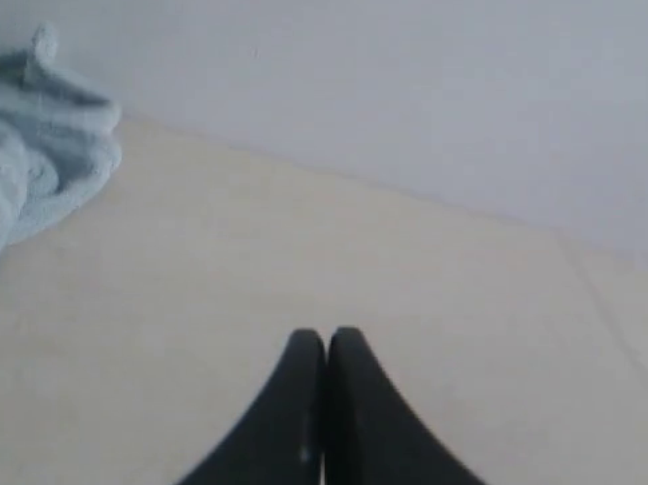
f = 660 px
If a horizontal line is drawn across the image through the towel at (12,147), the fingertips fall below it.
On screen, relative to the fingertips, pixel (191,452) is lower.
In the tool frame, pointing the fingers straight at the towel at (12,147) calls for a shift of 0.224 meters left and 0.059 meters down.
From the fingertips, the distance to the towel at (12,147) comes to 0.427 meters.
